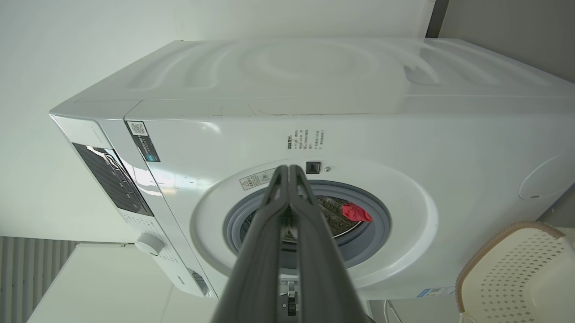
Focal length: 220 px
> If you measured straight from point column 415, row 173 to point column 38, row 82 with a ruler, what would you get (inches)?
48.6
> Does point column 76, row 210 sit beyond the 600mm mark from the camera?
yes
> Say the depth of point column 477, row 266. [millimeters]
434
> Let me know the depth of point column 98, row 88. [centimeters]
34.6
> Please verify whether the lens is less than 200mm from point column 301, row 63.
no
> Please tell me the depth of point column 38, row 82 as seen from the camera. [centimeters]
77.9
